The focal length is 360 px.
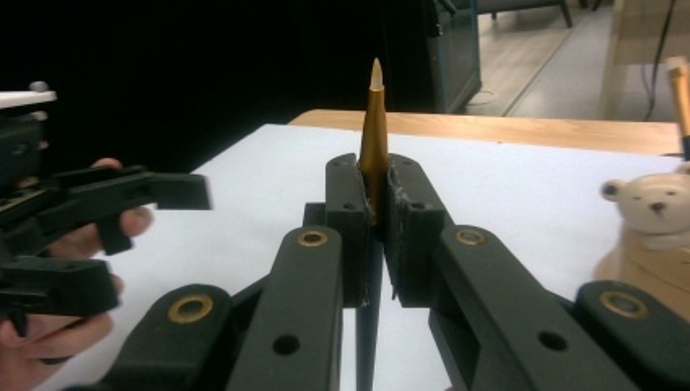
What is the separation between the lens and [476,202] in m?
0.315

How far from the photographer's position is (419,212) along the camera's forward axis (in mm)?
80

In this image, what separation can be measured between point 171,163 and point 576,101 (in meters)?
1.861

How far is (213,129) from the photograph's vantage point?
125.5 centimetres

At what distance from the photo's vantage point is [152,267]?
363mm

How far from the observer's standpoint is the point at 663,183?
0.140m

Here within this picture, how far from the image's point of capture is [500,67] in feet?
7.885

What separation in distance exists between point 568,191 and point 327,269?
0.301m

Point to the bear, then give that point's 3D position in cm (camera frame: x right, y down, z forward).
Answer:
(655, 202), at (12.3, 0.3, 13.9)

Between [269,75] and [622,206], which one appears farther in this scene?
[269,75]

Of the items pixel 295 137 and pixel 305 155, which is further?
pixel 295 137

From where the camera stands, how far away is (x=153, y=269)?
0.360m

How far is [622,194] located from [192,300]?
6.78 inches

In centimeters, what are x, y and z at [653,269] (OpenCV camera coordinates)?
(13.6, 3.3, 15.4)

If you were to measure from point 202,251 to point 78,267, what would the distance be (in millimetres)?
236

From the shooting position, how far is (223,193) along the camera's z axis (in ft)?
1.490

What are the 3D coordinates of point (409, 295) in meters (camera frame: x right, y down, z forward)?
(0.016, 0.024, 0.086)
